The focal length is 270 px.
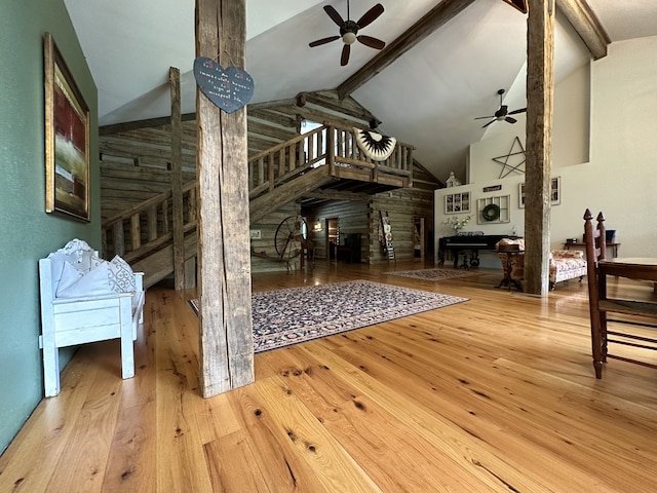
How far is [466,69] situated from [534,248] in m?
5.09

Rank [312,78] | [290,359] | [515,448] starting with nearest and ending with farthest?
[515,448], [290,359], [312,78]

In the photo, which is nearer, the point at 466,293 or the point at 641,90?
the point at 466,293

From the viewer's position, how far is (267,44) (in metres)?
4.15

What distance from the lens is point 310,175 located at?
17.6ft

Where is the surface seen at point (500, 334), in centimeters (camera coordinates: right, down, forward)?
(143, 73, 224)

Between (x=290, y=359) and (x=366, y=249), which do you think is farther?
(x=366, y=249)

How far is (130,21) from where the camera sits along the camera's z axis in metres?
2.70

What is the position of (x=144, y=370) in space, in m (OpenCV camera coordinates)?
(-1.17, 0.79, 1.72)

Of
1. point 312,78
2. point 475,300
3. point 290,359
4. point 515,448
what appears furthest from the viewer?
point 312,78

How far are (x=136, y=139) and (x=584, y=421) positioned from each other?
6.56m

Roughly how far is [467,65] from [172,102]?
643 centimetres

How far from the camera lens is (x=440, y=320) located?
2602 mm

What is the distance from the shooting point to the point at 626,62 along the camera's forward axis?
5.61m

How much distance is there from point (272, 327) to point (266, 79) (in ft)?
16.5

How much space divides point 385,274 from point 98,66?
5408 millimetres

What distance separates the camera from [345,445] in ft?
3.44

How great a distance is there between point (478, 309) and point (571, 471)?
7.35 feet

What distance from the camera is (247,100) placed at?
1.45 metres

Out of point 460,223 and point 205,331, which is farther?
point 460,223

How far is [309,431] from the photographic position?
1.13m

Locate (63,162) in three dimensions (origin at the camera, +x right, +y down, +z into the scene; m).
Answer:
(-1.87, -0.59, 1.90)

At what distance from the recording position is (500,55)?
6000mm
